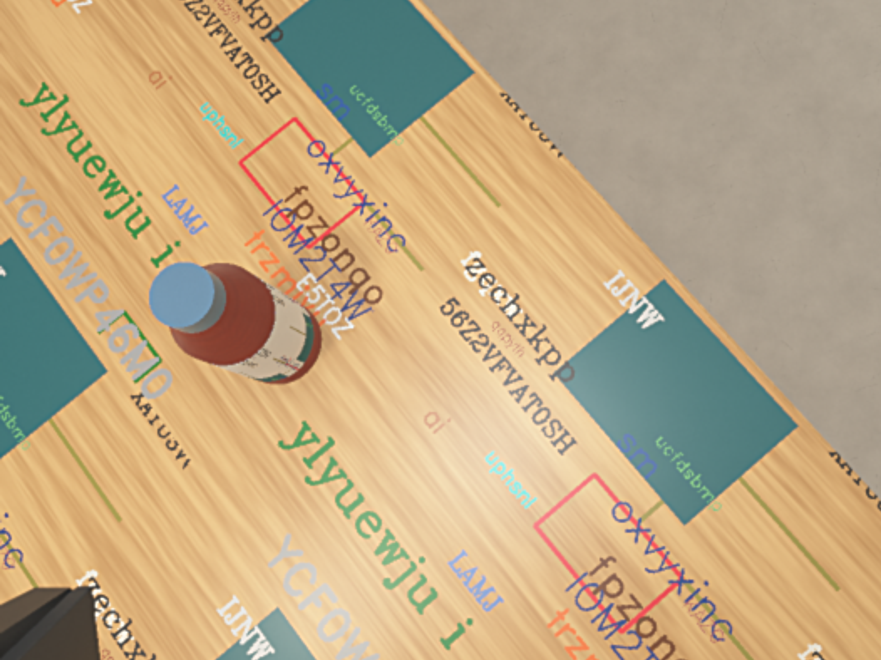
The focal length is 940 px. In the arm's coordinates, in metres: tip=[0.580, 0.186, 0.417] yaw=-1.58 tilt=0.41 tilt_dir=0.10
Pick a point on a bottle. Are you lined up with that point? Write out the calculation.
Bottle: at (236, 320)
Where the gripper would land: (587, 535)
Error right in the picture ≈ -0.158 m
Error up in the picture ≈ 0.100 m
Picture right, in the arm's axes = (cos(yaw), sin(yaw)) = (cos(-1.58), sin(-1.58)) = (-0.009, -1.000)
Picture up, in the arm's axes = (-sin(yaw), cos(yaw)) = (1.000, -0.009)
Move = error right × picture right + error up × picture up = -0.158 × (-0.009, -1.000) + 0.100 × (1.000, -0.009) = (0.101, 0.157) m
New position = tip + move = (0.580, 0.186) + (0.101, 0.157) = (0.681, 0.343) m
Distance to move = √(0.101² + 0.157²) = 0.187 m
Lined up (within 0.02 m)? 0.187 ≥ 0.02, so no
